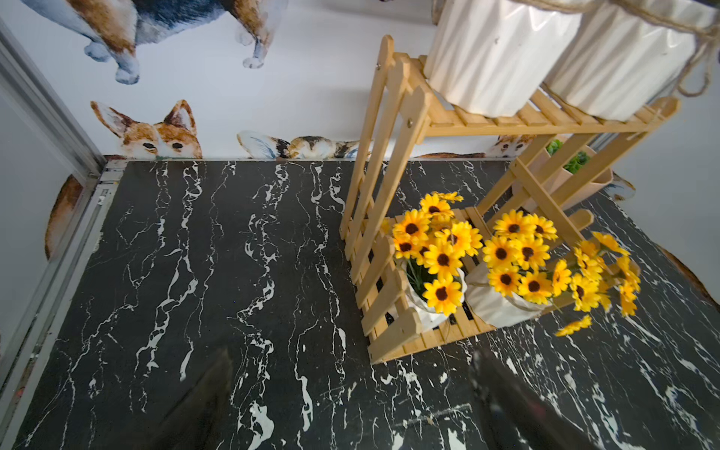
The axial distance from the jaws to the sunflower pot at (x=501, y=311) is 19 centimeters.
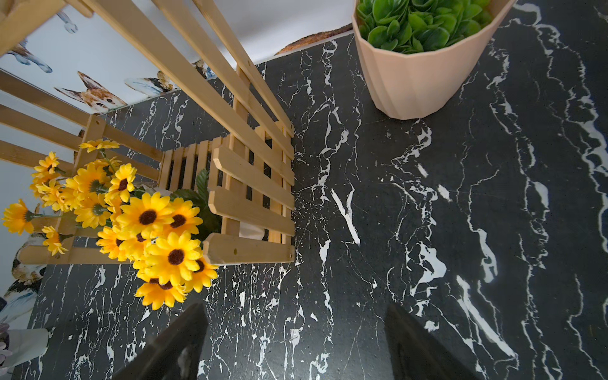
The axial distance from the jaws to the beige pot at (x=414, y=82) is 18 centimeters.
